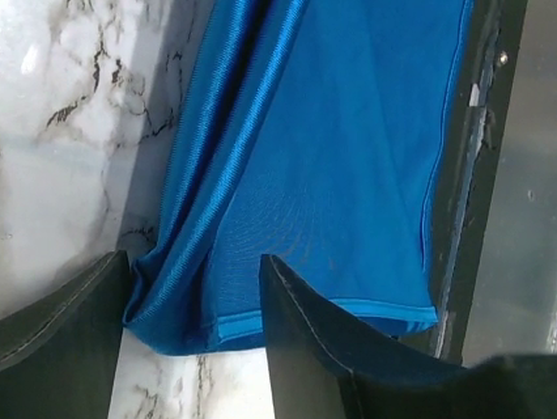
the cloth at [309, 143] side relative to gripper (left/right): right
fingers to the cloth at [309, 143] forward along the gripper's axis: 7 centimeters
